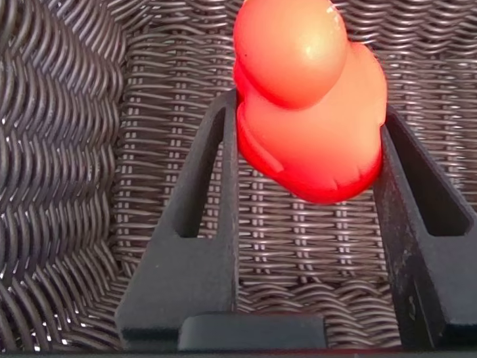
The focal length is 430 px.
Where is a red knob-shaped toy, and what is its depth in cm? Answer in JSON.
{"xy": [306, 81], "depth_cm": 9.3}
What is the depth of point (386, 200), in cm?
9.6
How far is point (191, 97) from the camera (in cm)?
21.6
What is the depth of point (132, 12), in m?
0.208
